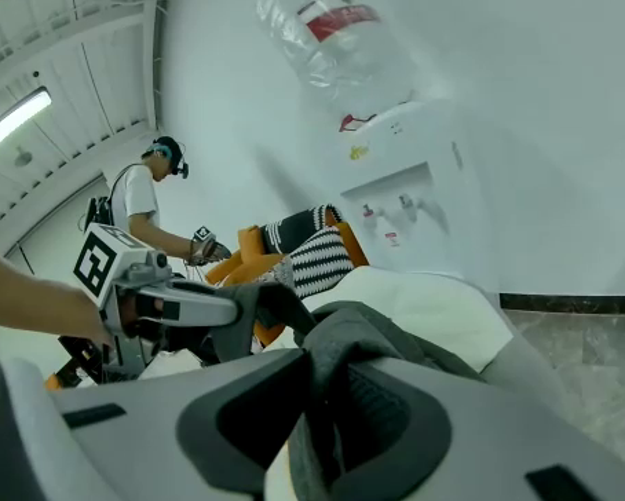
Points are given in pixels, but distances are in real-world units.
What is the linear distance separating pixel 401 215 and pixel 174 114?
2775mm

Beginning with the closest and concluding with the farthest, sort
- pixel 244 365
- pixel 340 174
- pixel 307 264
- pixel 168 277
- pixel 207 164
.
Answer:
pixel 244 365 → pixel 168 277 → pixel 340 174 → pixel 307 264 → pixel 207 164

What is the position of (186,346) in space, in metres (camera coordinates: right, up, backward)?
(-0.157, -0.119, -0.223)

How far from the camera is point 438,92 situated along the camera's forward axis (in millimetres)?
442

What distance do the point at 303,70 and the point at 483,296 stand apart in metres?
0.638

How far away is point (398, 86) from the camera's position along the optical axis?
370 millimetres

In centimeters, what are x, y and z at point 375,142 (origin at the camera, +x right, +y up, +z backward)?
(12.5, 21.7, -37.4)

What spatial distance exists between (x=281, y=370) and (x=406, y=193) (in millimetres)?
427

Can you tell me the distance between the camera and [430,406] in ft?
0.165

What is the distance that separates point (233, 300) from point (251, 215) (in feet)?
5.792

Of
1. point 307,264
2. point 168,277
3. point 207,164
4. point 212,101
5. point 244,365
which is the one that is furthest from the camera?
point 207,164

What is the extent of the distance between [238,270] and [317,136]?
38.57 inches

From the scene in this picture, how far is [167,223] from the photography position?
8.491 feet

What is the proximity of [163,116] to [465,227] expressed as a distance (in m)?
3.531

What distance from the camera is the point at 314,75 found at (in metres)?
0.397

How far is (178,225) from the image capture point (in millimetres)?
2655

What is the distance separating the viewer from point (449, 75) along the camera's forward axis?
38.9 centimetres

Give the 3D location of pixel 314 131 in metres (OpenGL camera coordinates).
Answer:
(0.006, 0.539, -0.854)

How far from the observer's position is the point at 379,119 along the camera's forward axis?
0.364 meters

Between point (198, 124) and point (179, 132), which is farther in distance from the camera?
point (179, 132)

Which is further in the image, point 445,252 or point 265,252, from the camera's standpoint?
point 265,252

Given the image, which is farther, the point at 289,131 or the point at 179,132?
the point at 179,132

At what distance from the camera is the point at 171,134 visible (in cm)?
230.4
